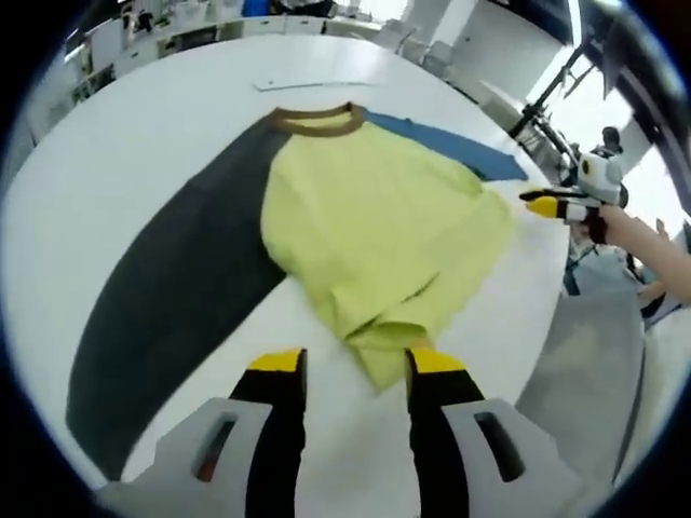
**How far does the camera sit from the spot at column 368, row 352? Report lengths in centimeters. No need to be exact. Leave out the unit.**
15

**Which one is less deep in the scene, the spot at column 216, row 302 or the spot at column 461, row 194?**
spot at column 216, row 302

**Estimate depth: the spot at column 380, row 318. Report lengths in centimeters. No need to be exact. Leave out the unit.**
15

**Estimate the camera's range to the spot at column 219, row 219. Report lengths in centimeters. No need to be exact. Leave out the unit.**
17

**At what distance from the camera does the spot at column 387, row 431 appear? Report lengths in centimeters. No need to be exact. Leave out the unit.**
13

